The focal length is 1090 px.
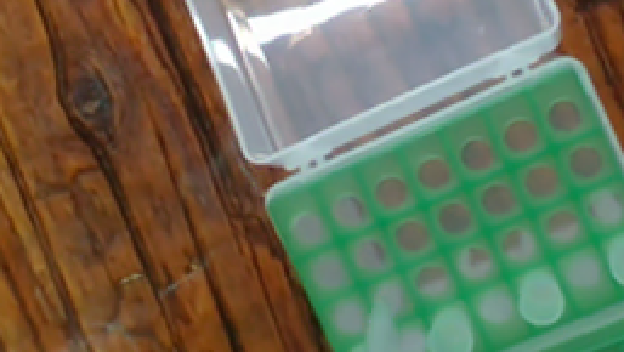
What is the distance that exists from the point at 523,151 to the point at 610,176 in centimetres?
3.1

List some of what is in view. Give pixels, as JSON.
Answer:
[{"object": "clear lid", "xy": [372, 13]}]

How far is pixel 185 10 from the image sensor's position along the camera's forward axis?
1.729 feet

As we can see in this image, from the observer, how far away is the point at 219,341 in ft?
1.814

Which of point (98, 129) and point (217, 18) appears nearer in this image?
point (217, 18)

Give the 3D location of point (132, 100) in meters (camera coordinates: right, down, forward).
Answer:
(-0.087, -0.037, 0.539)

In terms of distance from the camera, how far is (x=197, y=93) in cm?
53.3

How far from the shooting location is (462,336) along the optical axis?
37.8 centimetres

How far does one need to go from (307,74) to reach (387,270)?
0.153m

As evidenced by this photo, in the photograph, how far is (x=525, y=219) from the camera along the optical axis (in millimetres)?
380

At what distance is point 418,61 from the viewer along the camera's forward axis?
0.503 metres

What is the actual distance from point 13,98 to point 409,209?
247 mm

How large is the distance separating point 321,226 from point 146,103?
17.6 centimetres

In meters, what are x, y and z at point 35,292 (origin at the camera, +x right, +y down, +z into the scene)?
(-0.137, 0.057, 0.564)

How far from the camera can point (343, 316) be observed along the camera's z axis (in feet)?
1.296

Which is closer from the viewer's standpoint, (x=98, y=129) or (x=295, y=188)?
(x=295, y=188)

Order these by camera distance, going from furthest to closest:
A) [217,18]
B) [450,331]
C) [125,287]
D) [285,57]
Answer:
[125,287]
[285,57]
[217,18]
[450,331]

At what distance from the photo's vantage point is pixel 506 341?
15.17 inches
